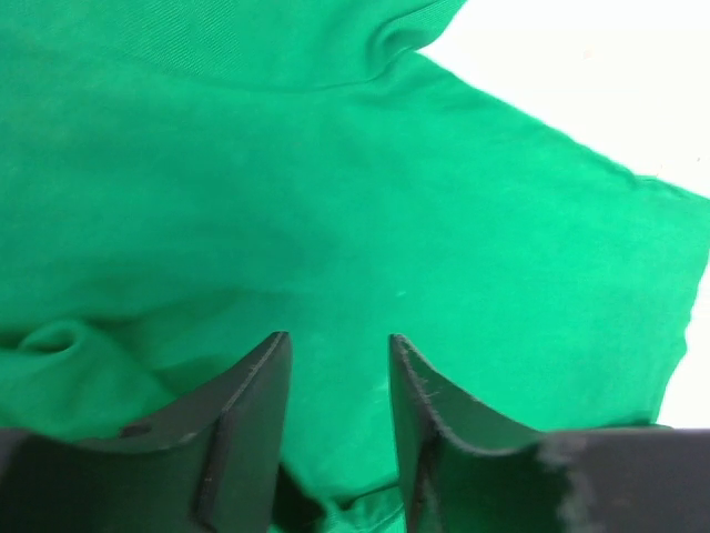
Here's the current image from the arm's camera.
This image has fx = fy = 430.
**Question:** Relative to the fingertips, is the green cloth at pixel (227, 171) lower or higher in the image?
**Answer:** higher

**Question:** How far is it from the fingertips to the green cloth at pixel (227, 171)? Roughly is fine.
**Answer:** 7 cm

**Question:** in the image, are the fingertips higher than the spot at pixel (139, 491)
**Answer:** yes

